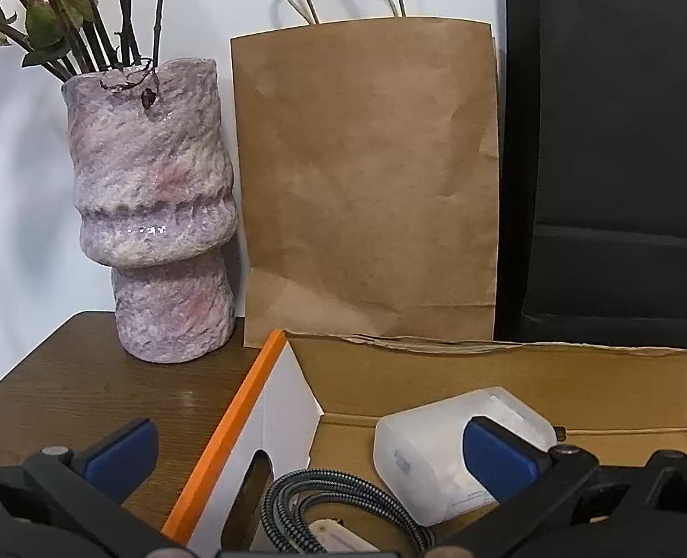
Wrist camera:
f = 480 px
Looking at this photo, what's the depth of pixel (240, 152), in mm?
384 millimeters
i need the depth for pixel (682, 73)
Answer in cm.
24.9 centimeters
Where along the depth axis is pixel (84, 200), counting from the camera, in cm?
32.2 centimeters
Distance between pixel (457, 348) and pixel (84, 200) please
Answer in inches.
11.3 inches
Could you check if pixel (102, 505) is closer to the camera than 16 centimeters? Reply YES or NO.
YES
